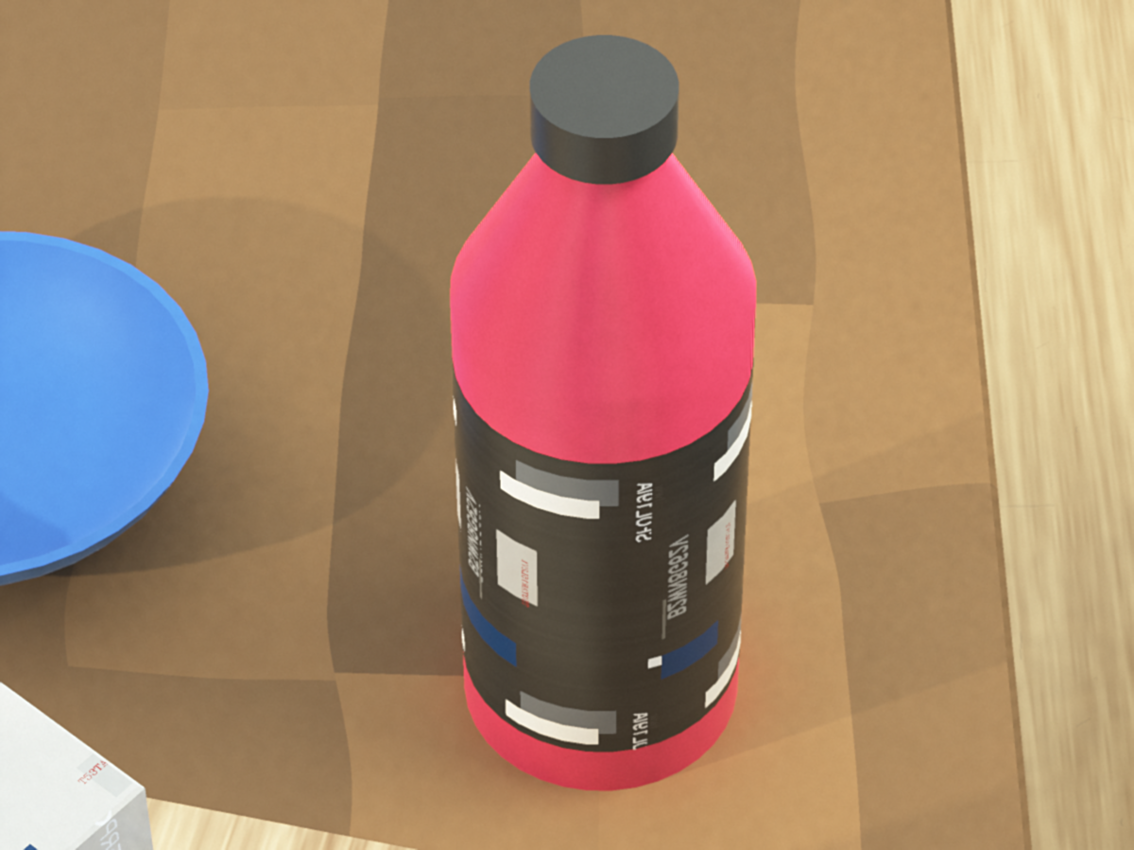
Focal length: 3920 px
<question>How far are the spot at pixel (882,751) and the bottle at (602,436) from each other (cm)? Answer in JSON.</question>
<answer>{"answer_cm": 14.1}</answer>
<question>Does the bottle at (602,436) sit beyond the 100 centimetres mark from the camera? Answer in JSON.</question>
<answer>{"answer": false}</answer>
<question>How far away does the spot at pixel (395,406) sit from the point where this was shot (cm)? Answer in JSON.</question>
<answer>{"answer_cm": 98.7}</answer>
